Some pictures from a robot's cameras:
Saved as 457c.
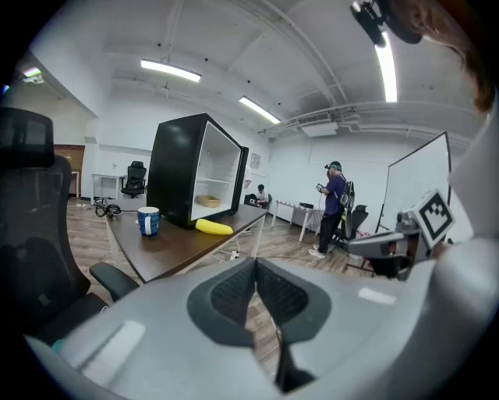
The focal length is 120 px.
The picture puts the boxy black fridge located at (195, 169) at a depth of 0.4 metres.
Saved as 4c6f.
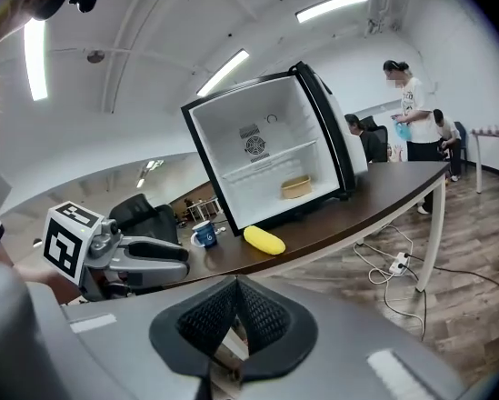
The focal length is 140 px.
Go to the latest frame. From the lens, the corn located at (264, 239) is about 0.3 metres away.
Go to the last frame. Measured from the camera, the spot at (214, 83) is 2.0 metres away.
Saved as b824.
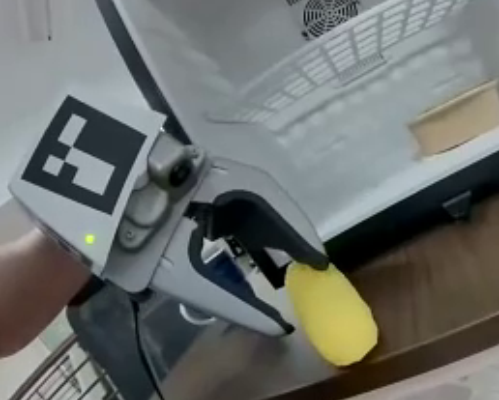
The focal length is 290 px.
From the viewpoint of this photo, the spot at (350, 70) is 0.4 metres away.
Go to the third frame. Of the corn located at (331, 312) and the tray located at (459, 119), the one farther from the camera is the tray.
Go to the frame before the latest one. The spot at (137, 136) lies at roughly 2.3 metres from the camera.
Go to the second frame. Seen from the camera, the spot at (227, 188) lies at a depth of 0.5 metres.
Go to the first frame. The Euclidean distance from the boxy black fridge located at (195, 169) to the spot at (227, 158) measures 0.4 metres.
